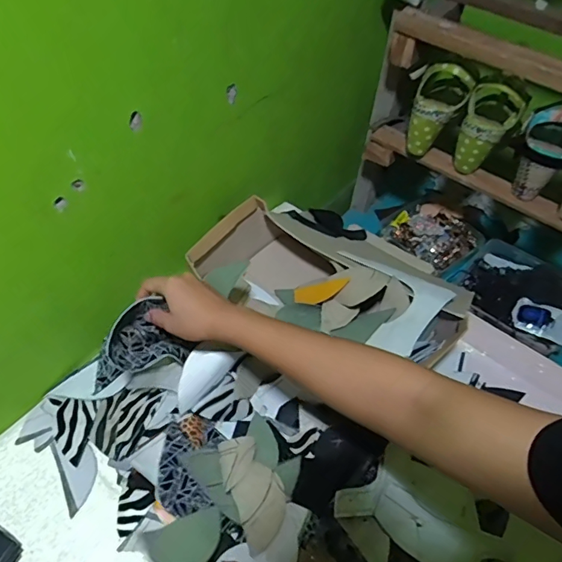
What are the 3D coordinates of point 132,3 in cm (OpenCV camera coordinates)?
(-13.7, -25.5, 43.4)

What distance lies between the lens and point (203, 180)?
25.89 inches

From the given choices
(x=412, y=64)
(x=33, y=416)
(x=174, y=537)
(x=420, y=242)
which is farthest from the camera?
(x=420, y=242)

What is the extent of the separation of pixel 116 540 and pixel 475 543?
402mm

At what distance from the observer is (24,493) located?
54.9cm

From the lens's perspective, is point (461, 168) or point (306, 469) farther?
point (461, 168)

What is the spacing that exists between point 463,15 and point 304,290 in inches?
22.41

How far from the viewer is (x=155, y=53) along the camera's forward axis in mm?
486

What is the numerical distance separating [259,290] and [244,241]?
102mm

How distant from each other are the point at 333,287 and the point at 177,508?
1.114 feet

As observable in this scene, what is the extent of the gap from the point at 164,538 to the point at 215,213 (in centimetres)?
43.6

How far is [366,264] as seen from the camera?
0.700 metres

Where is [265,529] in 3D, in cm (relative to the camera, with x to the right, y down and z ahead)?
(-1.7, 26.4, 51.1)

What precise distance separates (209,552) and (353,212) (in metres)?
0.774

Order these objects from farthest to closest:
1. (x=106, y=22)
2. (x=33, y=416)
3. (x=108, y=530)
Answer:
(x=33, y=416) > (x=108, y=530) > (x=106, y=22)

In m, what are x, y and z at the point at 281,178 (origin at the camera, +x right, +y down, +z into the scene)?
(-0.001, -0.184, 0.854)

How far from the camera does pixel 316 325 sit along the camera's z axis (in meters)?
0.652

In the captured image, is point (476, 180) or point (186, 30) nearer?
point (186, 30)

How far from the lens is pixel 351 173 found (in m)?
1.032

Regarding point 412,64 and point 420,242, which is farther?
point 420,242

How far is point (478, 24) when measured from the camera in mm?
842

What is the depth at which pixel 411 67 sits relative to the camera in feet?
2.526

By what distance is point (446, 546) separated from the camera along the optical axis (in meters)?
0.532
